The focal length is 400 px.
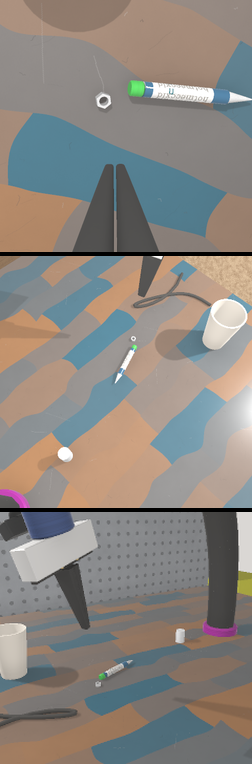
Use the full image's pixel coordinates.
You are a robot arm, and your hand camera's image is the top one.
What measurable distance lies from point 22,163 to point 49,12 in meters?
0.105

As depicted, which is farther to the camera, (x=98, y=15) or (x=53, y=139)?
(x=53, y=139)

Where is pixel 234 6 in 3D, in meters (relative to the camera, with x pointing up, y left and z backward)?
(0.083, -0.076, -0.283)

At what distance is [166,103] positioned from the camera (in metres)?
0.295

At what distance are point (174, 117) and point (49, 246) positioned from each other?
0.139m

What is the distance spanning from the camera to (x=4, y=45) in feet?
0.822

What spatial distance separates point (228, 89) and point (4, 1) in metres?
0.170

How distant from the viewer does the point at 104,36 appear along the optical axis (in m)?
0.265

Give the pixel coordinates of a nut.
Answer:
(105, 104)

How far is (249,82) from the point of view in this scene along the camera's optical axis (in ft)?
1.010

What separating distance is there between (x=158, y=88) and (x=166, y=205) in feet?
0.339

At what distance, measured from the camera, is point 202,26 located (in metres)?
0.282

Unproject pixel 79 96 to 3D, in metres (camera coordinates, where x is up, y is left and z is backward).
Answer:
(0.020, 0.032, -0.275)

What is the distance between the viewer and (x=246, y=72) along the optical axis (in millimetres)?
304

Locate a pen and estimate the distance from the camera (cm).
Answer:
(182, 93), 28.4 cm

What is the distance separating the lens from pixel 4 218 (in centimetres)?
29.3

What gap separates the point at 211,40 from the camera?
28.7cm
